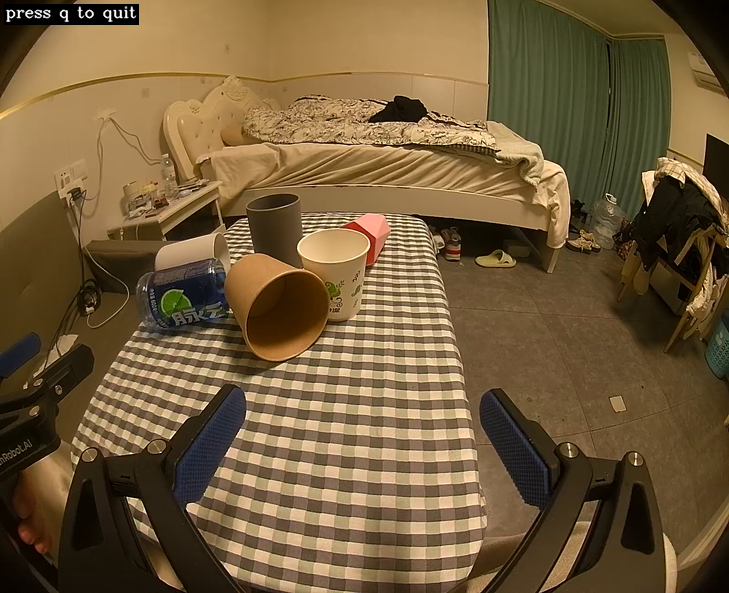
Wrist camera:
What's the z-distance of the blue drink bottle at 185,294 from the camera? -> The camera sees the blue drink bottle at 185,294 at a depth of 26.0 cm.
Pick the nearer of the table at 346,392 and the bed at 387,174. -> Out of the table at 346,392 and the bed at 387,174, closest to the camera is the table.
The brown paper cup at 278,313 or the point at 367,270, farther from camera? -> Between the brown paper cup at 278,313 and the point at 367,270, the one lying at greater depth is the point at 367,270.
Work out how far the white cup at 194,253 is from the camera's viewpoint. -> In this image, the depth of the white cup at 194,253 is roughly 31.1 cm.
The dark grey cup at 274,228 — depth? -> Seen from the camera, the dark grey cup at 274,228 lies at a depth of 32.0 cm.
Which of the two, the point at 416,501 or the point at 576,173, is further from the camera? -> Depth comparison of the point at 416,501 and the point at 576,173: the farther is the point at 576,173.
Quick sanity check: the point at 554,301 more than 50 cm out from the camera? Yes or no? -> yes
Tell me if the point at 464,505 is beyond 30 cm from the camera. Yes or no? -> no
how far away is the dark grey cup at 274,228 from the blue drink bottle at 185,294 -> The distance from the blue drink bottle at 185,294 to the dark grey cup at 274,228 is 13.2 cm.
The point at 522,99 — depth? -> The camera's distance to the point at 522,99 comes out to 189.2 cm.
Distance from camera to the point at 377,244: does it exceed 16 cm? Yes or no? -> yes
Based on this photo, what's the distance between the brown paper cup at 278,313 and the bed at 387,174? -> The 3D distance between the brown paper cup at 278,313 and the bed at 387,174 comes to 108.1 cm.
